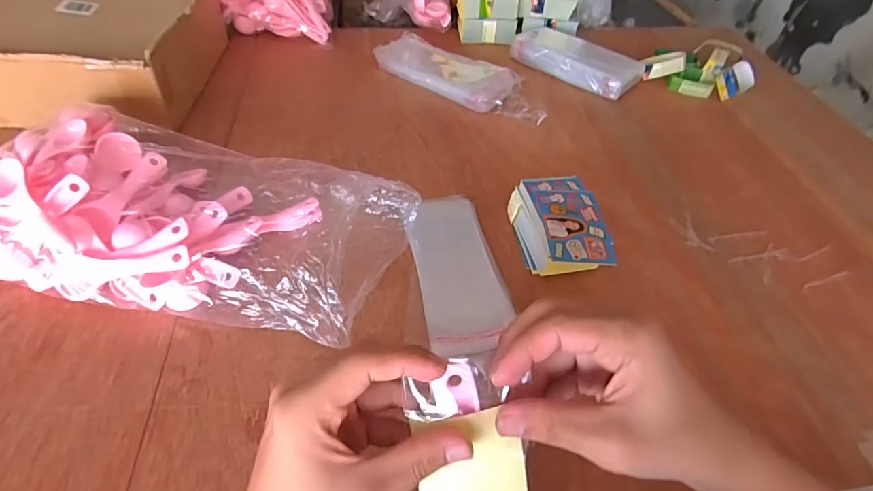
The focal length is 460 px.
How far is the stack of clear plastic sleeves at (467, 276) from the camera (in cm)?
44.8
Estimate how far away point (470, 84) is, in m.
0.66
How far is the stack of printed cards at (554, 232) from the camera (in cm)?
45.8
